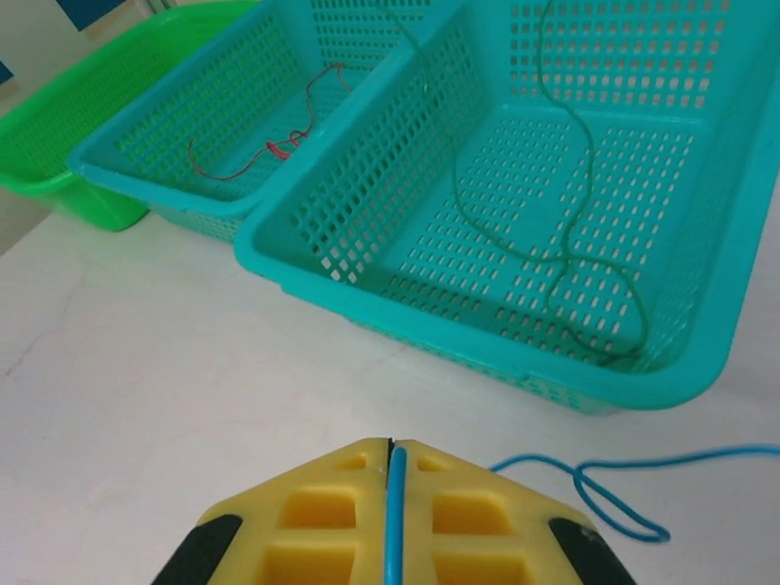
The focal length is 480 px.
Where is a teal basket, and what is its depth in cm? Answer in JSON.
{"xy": [361, 232], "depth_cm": 36.9}
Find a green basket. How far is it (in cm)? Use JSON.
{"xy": [42, 131], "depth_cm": 61.1}
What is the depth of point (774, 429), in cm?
24.5
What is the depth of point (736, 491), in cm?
23.3
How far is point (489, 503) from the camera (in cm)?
7.1
